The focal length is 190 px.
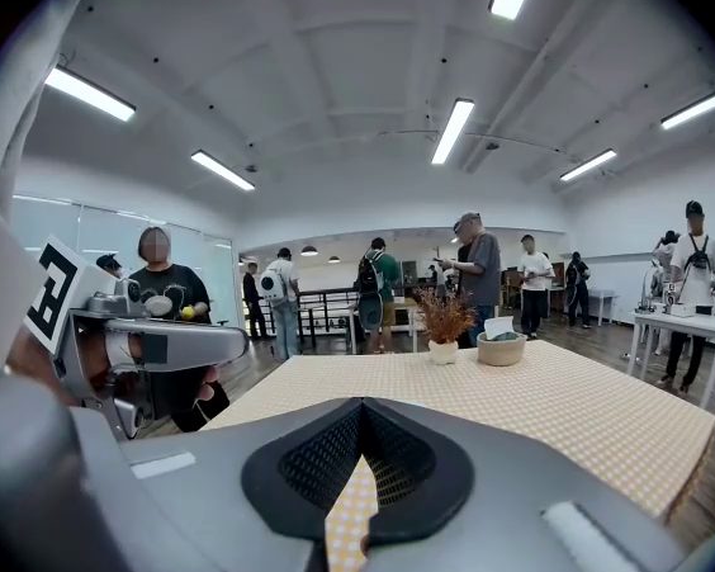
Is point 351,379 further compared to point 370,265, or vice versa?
point 370,265

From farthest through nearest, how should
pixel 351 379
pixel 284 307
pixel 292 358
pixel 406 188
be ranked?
pixel 406 188, pixel 284 307, pixel 292 358, pixel 351 379

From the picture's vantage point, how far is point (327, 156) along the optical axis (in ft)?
11.13

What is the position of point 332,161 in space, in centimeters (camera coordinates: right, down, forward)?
(-51.8, -255.9, 359.1)

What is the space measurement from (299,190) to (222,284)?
253.1cm

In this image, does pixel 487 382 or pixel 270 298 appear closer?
pixel 487 382

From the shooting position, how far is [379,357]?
0.77 m

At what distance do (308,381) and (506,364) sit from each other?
68.4 cm

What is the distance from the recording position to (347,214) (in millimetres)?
3790

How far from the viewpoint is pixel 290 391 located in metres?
0.51

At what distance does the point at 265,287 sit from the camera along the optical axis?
2.46m

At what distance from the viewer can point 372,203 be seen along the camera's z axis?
3.72 m

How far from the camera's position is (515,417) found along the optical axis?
28.4 cm

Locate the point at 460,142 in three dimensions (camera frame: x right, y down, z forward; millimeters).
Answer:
(1810, -2600, 2755)

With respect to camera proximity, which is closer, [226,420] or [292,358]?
[226,420]

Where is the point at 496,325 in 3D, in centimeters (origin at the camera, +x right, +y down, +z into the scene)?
(51.6, 14.0, 60.6)

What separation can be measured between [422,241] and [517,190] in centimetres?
258.3

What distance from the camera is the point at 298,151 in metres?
3.12

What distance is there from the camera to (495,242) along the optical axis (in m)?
1.49

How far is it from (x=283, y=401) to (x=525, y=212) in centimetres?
529.0

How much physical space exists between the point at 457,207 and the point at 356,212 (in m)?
2.07

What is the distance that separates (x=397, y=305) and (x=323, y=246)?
10.436 ft

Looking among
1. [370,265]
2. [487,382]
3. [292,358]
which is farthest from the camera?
[370,265]
